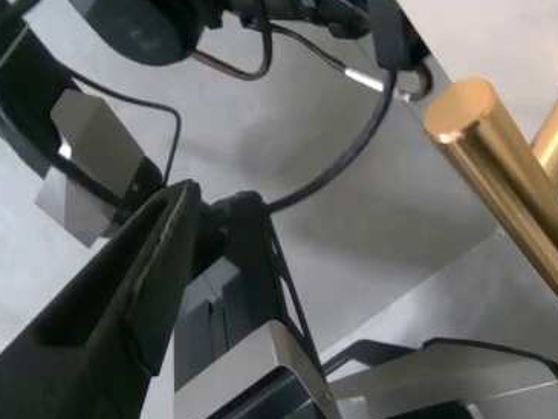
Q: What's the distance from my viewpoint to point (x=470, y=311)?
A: 82.5cm
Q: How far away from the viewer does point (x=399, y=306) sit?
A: 97.8cm
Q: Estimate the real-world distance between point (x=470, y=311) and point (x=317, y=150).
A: 38.7cm
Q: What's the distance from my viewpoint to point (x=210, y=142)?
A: 73.6cm
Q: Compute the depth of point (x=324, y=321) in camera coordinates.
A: 102.9cm
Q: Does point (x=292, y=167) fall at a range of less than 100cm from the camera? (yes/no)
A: yes
